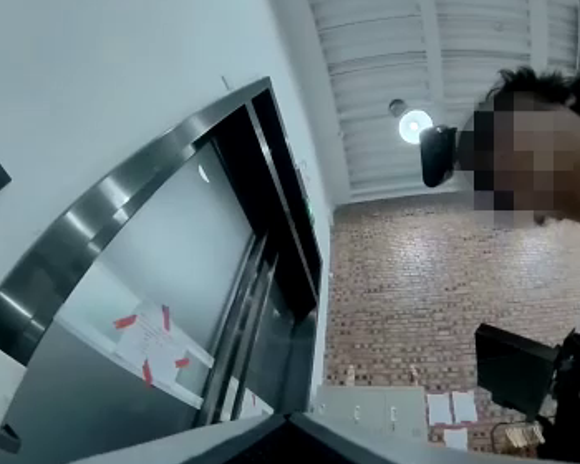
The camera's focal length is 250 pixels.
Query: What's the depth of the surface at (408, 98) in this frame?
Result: 4.36 metres.
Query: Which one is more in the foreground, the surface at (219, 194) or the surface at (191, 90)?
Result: The surface at (191, 90).
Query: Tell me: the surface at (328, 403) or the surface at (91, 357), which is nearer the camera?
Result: The surface at (91, 357).
